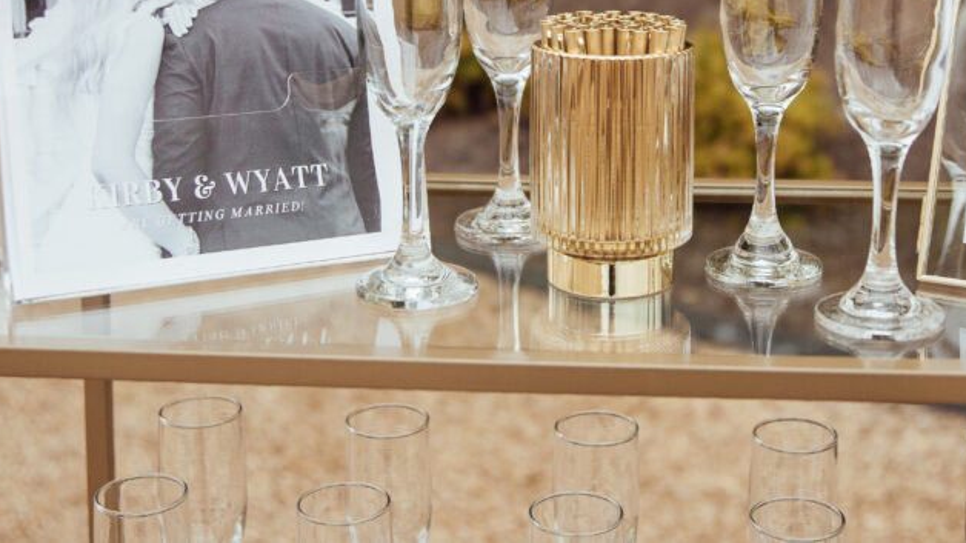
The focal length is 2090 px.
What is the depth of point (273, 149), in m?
1.069
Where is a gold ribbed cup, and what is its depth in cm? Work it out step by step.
Position in the image: (611, 149)
Opposite edges: (611, 11), (611, 297)
Size in pixels = 297 − 11 = 286 px
True size ≈ 14.4 cm
Distance from the camera = focal length × true size ÷ size in pixels = 2090 × 14.4 ÷ 286 = 105.2 cm
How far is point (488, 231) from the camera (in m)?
1.140
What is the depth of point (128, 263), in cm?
103.7
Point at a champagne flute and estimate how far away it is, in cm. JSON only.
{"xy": [888, 96], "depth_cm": 100.1}
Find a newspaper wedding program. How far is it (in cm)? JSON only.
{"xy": [179, 11], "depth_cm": 105.3}
